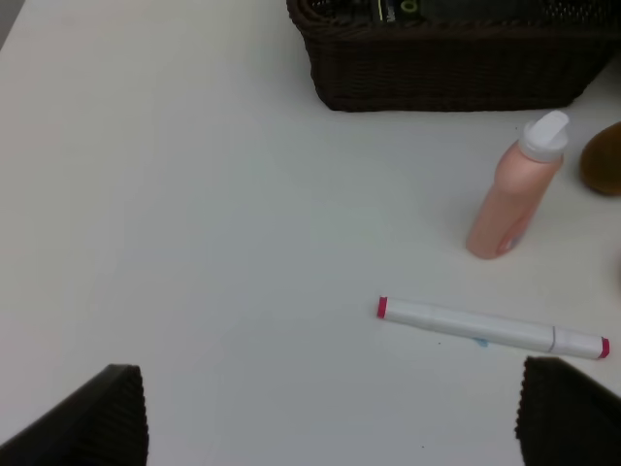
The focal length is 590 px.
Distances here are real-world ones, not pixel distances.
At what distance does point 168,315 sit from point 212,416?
0.278 feet

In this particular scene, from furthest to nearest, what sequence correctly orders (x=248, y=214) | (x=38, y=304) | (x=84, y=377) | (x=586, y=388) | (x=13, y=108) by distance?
(x=13, y=108)
(x=248, y=214)
(x=38, y=304)
(x=84, y=377)
(x=586, y=388)

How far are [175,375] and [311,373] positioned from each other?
9.1 cm

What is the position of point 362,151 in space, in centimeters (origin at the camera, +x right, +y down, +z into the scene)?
(4.2, -7.7, 53.2)

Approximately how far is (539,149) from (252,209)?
226 millimetres

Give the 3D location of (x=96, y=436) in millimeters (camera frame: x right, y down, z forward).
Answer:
(-36, 33, 99)

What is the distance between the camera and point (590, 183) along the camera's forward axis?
50.1 cm

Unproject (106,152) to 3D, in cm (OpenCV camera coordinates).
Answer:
(-18.5, -7.4, 52.4)

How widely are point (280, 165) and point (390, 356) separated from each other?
0.201 m

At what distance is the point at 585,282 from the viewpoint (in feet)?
1.485

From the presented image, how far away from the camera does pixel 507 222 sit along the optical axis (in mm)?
416

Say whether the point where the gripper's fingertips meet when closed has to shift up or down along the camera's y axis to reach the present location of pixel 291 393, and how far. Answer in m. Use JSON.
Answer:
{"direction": "down", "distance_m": 0.073}

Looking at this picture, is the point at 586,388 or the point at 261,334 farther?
the point at 261,334

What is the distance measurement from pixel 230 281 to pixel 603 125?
14.90 inches

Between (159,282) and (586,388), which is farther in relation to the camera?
(159,282)

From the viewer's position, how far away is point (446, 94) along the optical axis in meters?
0.544

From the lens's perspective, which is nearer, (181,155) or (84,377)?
(84,377)

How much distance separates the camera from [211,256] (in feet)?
1.495

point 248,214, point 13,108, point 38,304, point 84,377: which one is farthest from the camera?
point 13,108

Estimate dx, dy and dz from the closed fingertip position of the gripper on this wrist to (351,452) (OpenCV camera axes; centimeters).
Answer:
(1.9, 10.3, 24.2)

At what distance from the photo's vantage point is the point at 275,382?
393 millimetres

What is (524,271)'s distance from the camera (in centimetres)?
45.7

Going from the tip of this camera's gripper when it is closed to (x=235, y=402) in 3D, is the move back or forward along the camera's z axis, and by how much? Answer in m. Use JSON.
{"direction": "forward", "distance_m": 0.261}

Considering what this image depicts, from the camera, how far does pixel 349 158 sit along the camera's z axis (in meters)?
0.525

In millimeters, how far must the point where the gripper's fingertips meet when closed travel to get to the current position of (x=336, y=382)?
279

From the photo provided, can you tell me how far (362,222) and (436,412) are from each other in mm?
162

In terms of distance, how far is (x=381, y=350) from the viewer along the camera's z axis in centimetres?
40.9
